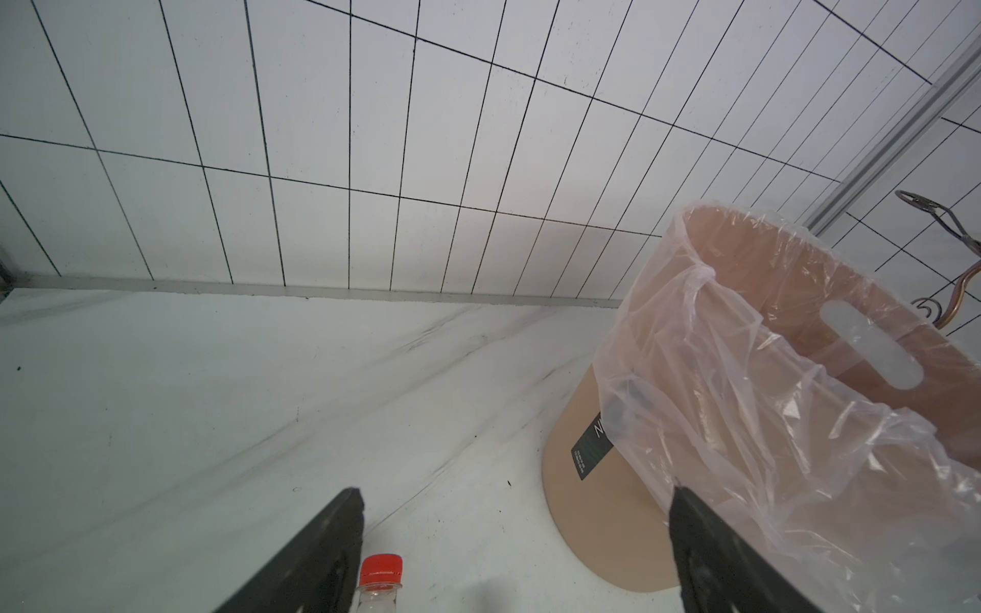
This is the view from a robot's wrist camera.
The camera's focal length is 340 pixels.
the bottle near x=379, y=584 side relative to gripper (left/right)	left
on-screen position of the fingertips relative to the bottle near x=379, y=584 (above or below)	above
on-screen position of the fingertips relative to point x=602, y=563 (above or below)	above
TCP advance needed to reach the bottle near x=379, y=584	7.3 cm
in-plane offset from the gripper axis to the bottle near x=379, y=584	left by 8.7 cm and down by 18.9 cm
